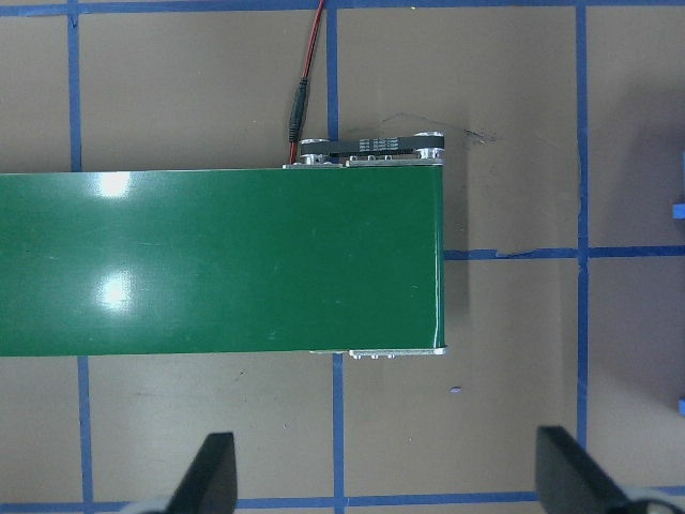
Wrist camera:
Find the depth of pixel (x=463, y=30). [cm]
Approximately 46.8 centimeters
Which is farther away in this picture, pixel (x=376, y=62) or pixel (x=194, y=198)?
Pixel (x=376, y=62)
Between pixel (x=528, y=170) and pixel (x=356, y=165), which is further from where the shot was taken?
Pixel (x=528, y=170)
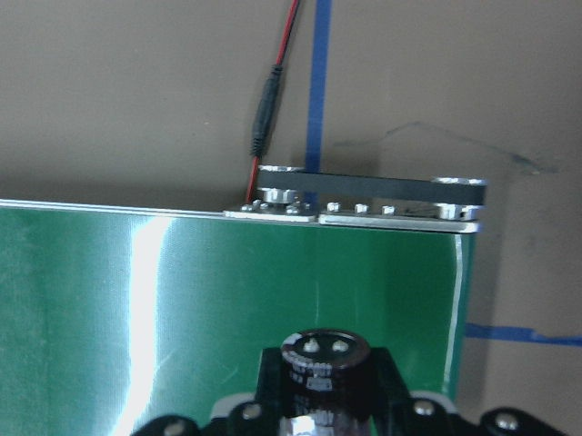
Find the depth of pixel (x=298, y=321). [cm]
Approximately 22.7 centimeters
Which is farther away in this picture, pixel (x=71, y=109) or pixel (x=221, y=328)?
Pixel (x=71, y=109)
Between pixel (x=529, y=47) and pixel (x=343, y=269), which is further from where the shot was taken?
Pixel (x=529, y=47)
